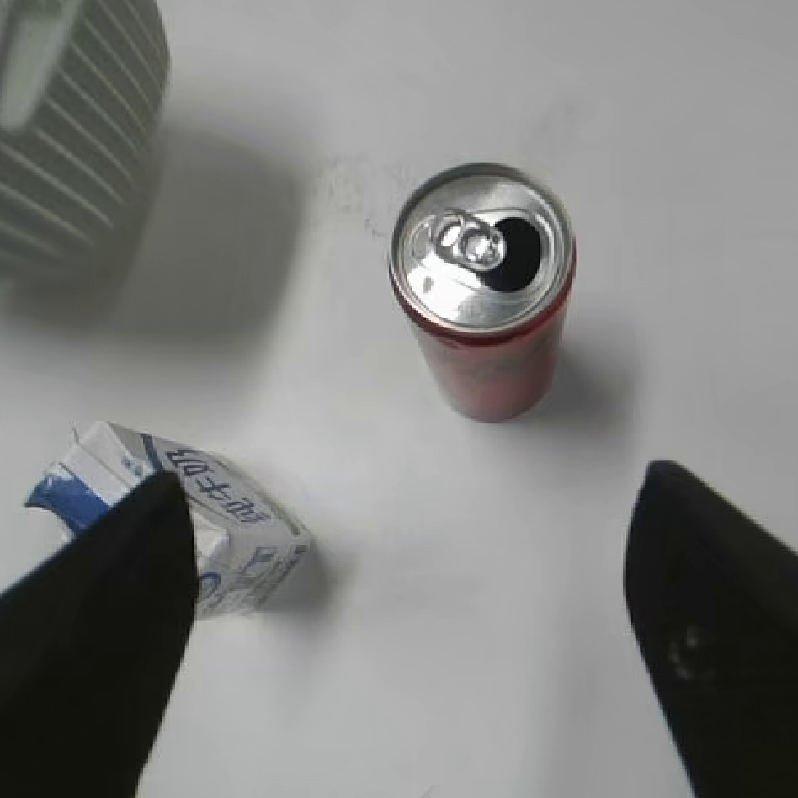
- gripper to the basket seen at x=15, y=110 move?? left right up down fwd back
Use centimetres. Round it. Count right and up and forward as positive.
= [-13, 3, 20]
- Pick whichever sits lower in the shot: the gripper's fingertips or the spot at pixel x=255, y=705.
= the spot at pixel x=255, y=705
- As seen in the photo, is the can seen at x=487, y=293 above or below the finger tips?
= above
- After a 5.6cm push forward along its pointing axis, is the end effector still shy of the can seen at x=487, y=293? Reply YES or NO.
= YES
